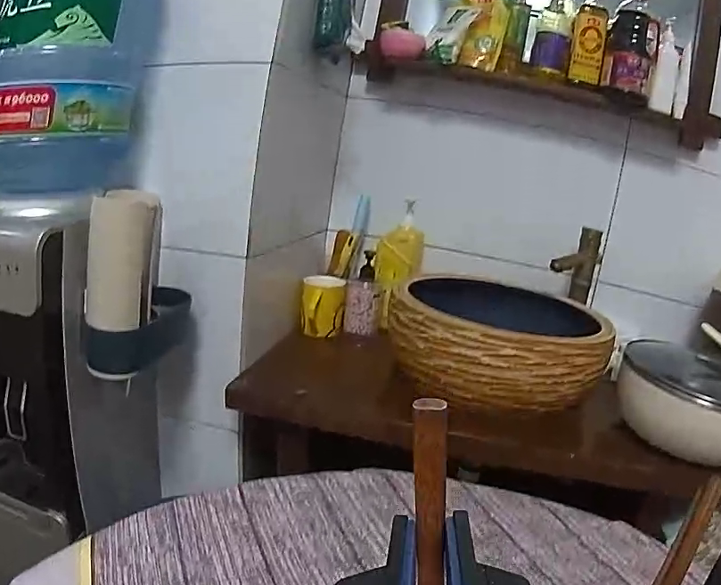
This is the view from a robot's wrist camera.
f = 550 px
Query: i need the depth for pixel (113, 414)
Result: 0.776 m.
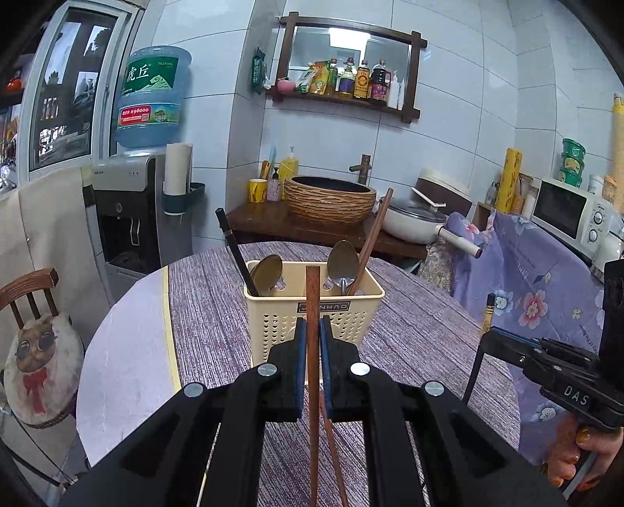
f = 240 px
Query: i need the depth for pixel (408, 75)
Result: 0.872 m.
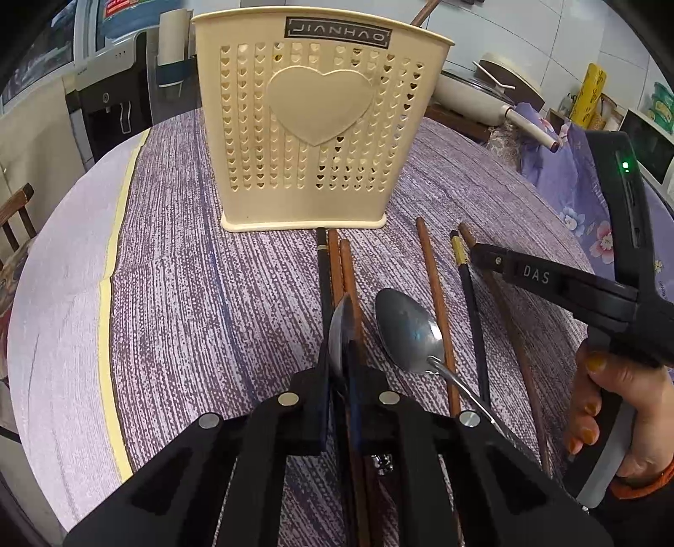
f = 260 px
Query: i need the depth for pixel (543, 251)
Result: 0.237 m.
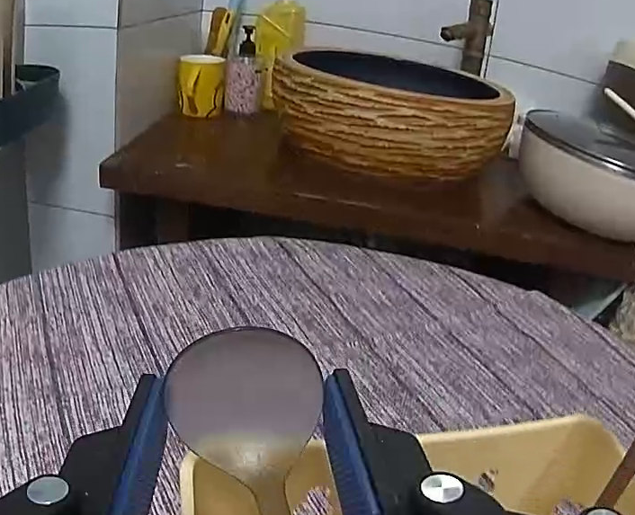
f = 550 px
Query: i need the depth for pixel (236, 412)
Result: 0.114 m.
